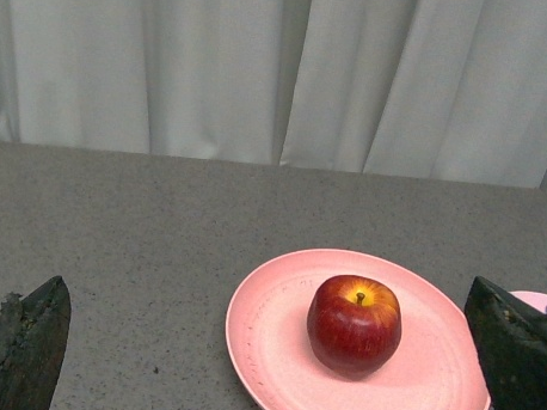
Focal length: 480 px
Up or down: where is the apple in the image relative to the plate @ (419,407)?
up
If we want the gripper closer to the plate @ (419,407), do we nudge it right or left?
right
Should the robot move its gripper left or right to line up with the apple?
right
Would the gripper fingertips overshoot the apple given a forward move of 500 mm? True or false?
True
